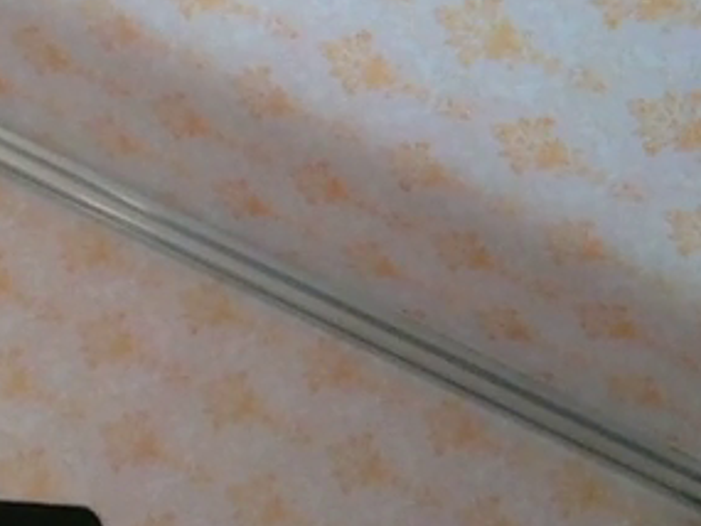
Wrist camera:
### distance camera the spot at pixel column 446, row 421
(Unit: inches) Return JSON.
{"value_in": 33.9}

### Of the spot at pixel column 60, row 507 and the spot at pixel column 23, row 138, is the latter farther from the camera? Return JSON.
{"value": true}

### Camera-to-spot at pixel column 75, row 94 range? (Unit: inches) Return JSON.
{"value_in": 31.1}

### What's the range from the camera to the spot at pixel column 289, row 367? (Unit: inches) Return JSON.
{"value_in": 33.6}

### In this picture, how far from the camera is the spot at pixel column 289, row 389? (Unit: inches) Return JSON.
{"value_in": 33.2}

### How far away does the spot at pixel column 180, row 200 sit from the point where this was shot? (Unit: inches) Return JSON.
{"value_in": 33.8}

